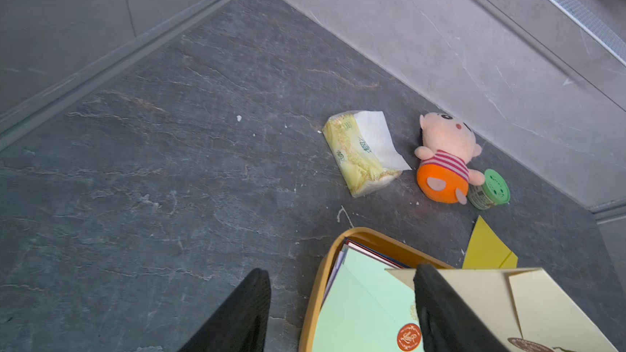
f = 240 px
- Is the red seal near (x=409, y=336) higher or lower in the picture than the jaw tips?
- lower
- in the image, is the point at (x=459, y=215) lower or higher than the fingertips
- higher
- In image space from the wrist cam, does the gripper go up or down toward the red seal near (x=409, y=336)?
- down
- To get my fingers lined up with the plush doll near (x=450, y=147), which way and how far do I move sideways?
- right: 19.9 cm
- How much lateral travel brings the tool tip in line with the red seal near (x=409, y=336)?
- right: 7.6 cm
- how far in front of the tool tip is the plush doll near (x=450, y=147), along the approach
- 33.5 cm
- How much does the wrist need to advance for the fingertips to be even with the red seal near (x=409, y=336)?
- 9.3 cm
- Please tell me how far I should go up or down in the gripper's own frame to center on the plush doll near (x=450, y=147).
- down: 11.8 cm
